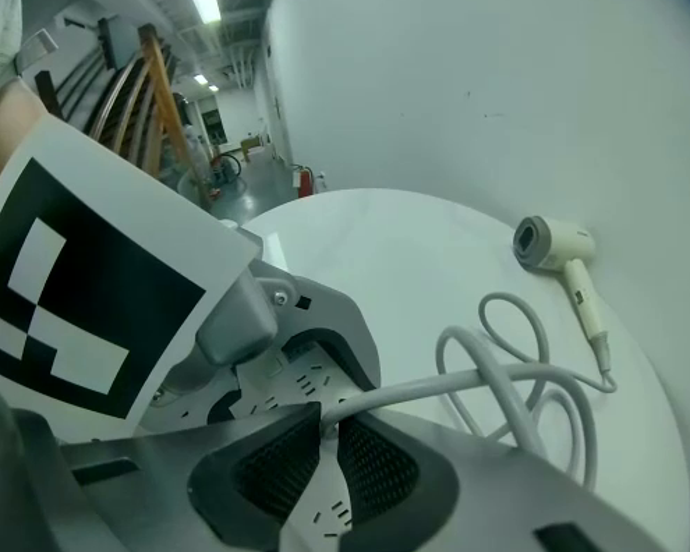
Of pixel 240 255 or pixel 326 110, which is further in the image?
pixel 326 110

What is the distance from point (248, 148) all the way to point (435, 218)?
454.2 centimetres

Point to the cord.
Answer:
[443,388]

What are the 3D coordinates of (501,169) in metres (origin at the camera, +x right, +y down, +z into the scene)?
(0.301, -0.211, 0.337)

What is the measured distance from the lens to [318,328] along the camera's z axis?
10.6 cm

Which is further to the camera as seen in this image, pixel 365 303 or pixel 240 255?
pixel 365 303

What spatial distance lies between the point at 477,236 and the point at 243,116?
4.853 meters

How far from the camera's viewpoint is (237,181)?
278.9 centimetres

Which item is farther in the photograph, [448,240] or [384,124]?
[384,124]

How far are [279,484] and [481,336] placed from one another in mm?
218

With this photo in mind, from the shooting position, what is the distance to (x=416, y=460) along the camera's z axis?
0.049 meters

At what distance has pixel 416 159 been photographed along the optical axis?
559 millimetres

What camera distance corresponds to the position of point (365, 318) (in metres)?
0.217

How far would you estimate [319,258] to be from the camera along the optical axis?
0.289 metres

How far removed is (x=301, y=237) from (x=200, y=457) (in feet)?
1.026

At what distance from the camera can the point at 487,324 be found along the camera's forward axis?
191 millimetres

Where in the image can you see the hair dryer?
(552, 244)

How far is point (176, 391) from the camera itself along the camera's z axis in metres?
0.057

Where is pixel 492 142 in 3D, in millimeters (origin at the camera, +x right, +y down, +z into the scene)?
(287, -263, 331)
